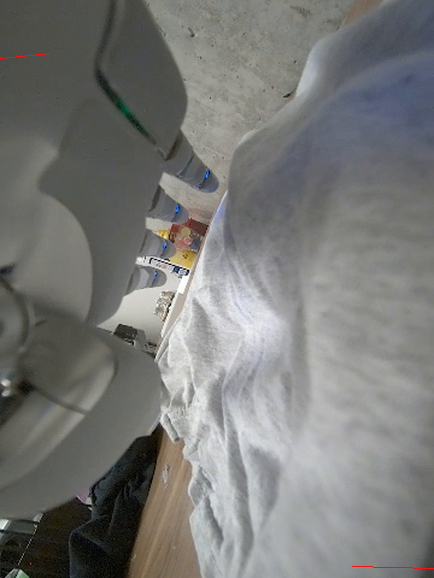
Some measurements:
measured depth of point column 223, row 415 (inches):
5.9
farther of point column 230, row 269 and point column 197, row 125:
point column 197, row 125
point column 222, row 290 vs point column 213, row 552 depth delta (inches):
2.1
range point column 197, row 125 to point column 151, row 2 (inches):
7.9
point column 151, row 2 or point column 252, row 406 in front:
point column 252, row 406
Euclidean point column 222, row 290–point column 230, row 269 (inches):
1.0
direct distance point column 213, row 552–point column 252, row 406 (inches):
2.7
